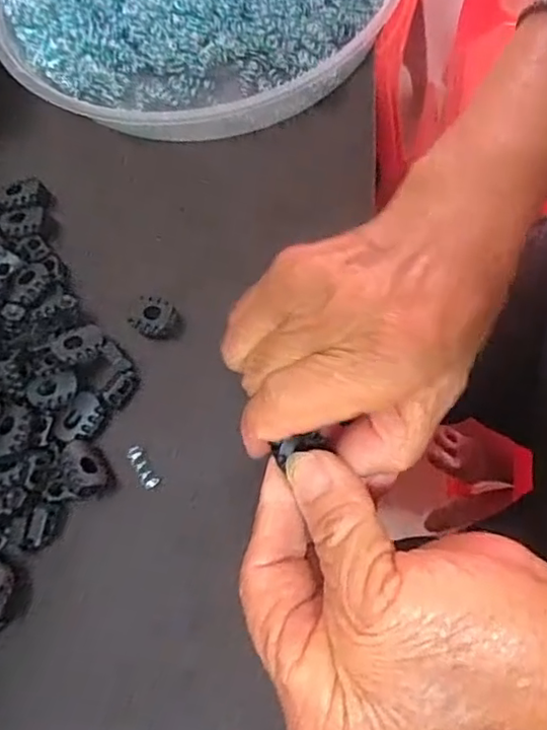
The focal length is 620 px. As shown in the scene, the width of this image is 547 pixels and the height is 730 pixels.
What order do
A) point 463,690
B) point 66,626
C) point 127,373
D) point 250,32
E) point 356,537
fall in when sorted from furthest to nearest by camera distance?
point 66,626 > point 250,32 > point 127,373 > point 356,537 > point 463,690

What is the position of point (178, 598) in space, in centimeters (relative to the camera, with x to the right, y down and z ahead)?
(-5.2, 13.5, 40.6)

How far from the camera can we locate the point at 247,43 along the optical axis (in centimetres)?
33.2

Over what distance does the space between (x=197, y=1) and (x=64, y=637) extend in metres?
0.36

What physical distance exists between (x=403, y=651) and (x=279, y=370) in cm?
8.7

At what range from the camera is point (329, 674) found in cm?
17.8

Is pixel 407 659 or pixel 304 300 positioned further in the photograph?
pixel 304 300

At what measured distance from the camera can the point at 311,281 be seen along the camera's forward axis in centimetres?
20.0

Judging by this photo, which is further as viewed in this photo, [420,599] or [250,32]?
[250,32]

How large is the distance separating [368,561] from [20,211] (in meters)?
0.25

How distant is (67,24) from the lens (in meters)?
0.35

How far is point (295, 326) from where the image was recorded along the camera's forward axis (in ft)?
0.67

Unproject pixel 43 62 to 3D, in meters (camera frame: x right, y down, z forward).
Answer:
(-0.128, -0.172, 0.348)

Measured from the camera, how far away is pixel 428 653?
170mm

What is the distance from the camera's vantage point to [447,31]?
129.8cm

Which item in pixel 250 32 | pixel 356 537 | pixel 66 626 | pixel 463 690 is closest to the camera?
pixel 463 690

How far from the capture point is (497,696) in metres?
0.17

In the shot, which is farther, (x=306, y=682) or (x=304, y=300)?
(x=304, y=300)

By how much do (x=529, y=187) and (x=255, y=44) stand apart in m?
0.20

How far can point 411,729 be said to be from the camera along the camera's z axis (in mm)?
173

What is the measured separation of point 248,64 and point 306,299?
7.90 inches

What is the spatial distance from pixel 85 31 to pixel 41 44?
0.03 metres

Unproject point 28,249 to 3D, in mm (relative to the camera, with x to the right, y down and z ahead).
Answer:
(-119, -59, 322)
